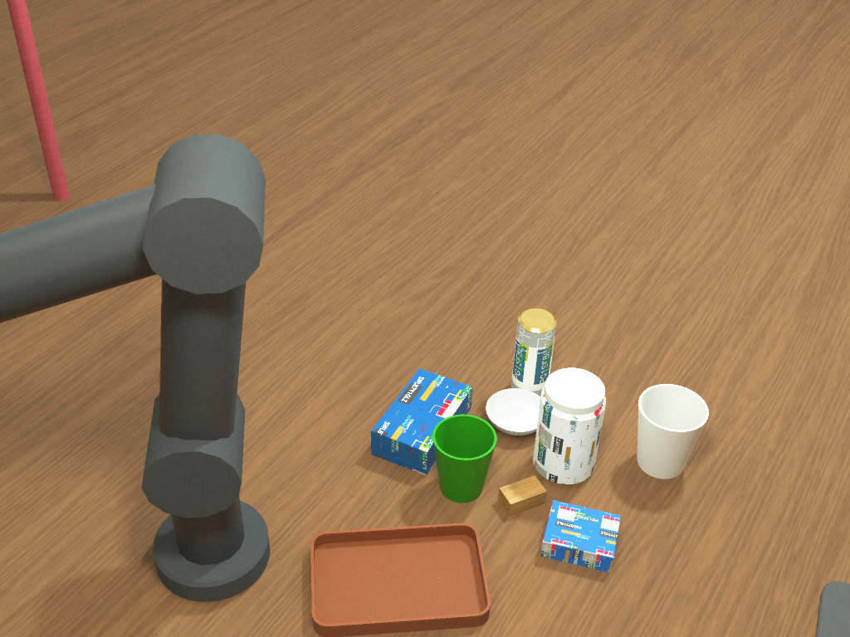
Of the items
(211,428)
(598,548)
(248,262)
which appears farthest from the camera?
(598,548)

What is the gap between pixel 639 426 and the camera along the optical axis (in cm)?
133.2

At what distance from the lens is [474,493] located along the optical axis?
1.308 meters

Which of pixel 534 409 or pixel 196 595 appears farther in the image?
pixel 534 409

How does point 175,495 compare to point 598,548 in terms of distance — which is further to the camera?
point 598,548

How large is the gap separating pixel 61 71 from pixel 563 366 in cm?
139.7

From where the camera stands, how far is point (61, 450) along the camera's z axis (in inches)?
54.04

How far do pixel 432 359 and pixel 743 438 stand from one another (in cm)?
45.7

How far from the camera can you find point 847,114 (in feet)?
7.197

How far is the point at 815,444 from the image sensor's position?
4.638ft

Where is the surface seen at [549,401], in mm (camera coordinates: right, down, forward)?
(155, 103, 1278)

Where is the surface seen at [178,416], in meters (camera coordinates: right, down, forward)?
(-0.251, 0.100, 1.045)

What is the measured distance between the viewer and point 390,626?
3.789 feet

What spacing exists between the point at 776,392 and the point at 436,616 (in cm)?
64.6

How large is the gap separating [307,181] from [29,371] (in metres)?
0.654

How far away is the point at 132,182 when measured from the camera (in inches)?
75.31

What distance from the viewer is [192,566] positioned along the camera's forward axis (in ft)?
3.894
